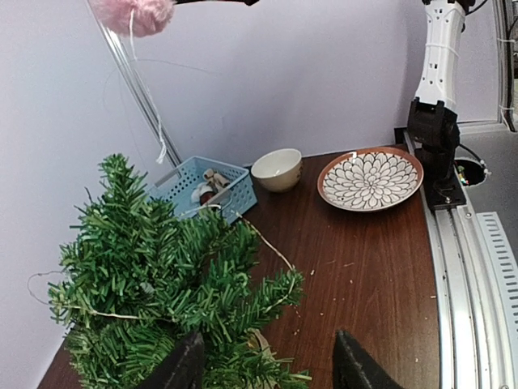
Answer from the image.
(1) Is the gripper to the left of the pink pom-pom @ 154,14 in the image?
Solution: No
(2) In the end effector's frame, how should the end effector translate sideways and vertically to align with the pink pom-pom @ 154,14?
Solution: Left by 2.9 inches and up by 5.5 inches
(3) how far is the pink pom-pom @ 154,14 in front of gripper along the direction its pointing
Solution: Approximately 4.3 inches
